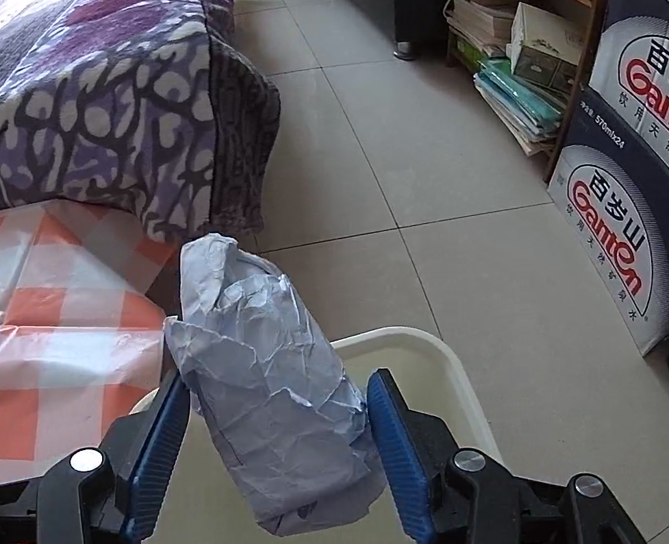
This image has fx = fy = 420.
Comparing how far the crumpled blue-grey paper wad seen at x=274, y=412 and point x=64, y=198 are from the camera, the nearer is the crumpled blue-grey paper wad seen at x=274, y=412.
Comparing point x=111, y=48 with point x=410, y=212, the object at greater depth is point x=410, y=212.
Point x=159, y=10 lies at roughly 0.456 meters from the camera.
The z-distance from the camera to point x=126, y=302 is 0.327 meters.
Point x=22, y=94 is at a depth of 0.356 meters.
